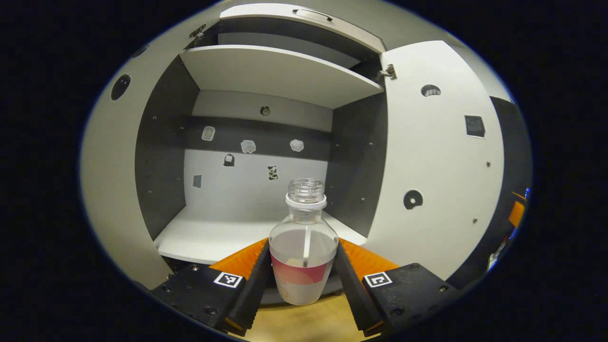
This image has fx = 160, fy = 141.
Operator: Does the spot at pixel 396,200 lie farther from the camera than the spot at pixel 223,107?
1) Yes 2) No
Robot: 2) No
Operator: Does the spot at pixel 414,139 lie farther from the camera than the spot at pixel 383,241?
1) Yes 2) No
Robot: 2) No
Operator: Does the spot at pixel 234,93 lie farther from the camera than the spot at pixel 375,202?
1) Yes 2) No
Robot: 1) Yes
Operator: What is the distance between the camera and the spot at pixel 276,252?
1) 0.145 m 2) 0.102 m
Robot: 2) 0.102 m
